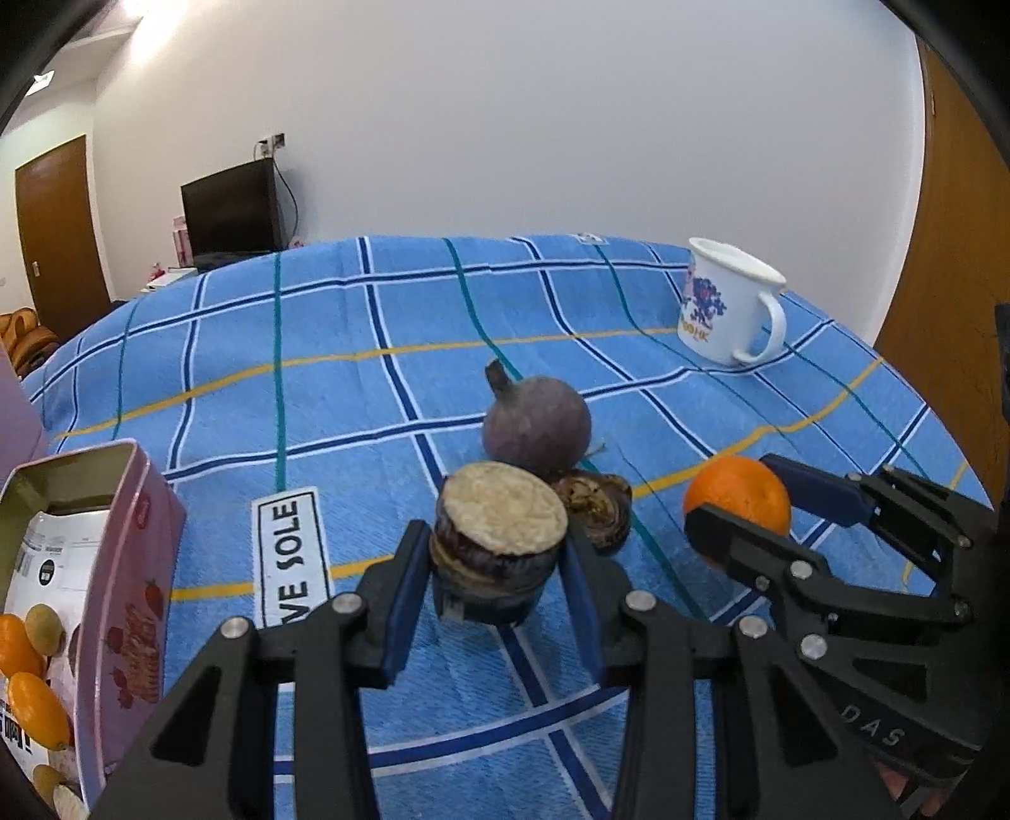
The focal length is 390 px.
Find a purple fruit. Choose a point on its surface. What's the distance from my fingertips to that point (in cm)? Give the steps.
Where the fingertips would meet: at (493, 531), depth ≈ 13.1 cm
Purple fruit: at (538, 425), depth ≈ 16.2 cm
Forward = object depth - fingertip depth = 16.2 - 13.1 = 3.1 cm
Right of the fingertips ≈ 1.9 cm
Down from the fingertips ≈ -3.7 cm
Straight-line distance = sqrt(forward^2 + right^2 + down^2) = sqrt(3.1^2 + 1.9^2 + (-3.7)^2) = 5.2 cm
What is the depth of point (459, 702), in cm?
10.9
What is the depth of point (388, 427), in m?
0.209
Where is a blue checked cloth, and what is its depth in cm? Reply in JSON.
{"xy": [331, 368], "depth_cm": 24.2}
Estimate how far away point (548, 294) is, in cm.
32.5
